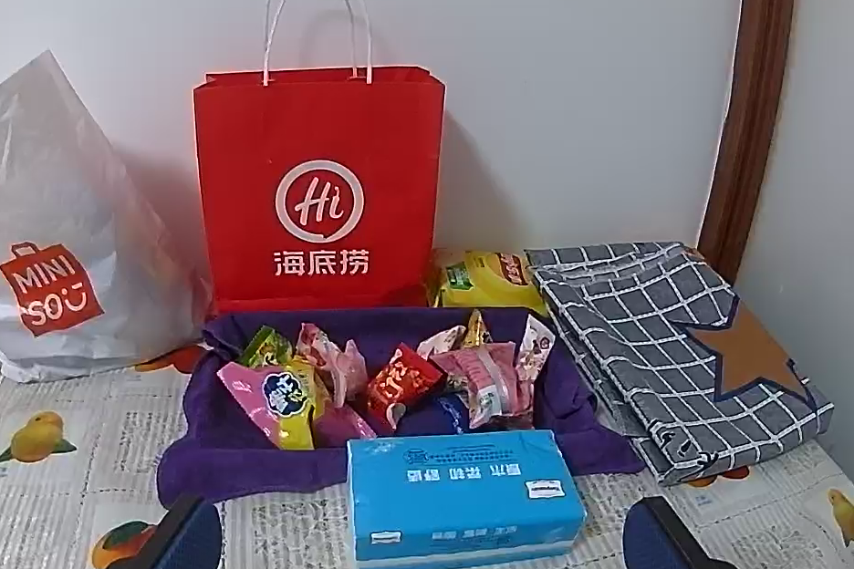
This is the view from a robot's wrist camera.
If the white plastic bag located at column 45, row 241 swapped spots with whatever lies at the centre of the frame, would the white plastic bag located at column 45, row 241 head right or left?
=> right
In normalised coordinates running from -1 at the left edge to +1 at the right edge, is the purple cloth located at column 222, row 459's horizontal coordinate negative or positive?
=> negative
